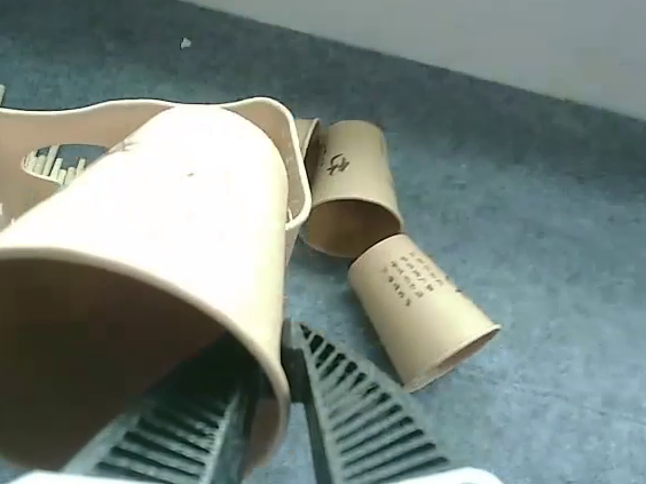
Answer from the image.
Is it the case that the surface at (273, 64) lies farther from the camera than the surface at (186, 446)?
Yes
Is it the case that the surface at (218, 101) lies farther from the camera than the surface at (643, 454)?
Yes
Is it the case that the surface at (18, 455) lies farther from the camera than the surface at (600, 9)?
No
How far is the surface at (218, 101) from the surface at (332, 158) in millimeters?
144
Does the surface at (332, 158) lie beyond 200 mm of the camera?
Yes
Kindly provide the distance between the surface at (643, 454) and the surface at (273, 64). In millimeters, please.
427
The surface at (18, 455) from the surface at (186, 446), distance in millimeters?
59
